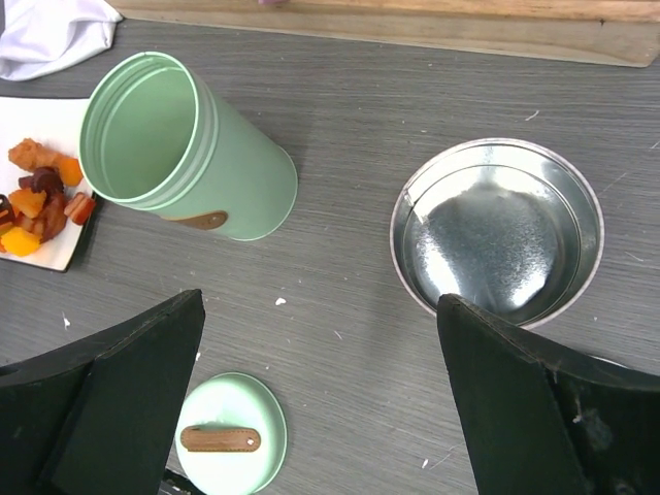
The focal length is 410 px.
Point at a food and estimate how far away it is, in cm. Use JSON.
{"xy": [37, 210], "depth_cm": 45.1}
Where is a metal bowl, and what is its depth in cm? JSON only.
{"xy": [496, 226], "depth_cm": 32.5}
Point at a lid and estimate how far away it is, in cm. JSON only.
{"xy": [232, 401], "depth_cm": 36.2}
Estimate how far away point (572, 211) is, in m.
0.29
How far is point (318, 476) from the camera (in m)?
0.35
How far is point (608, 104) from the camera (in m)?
0.32
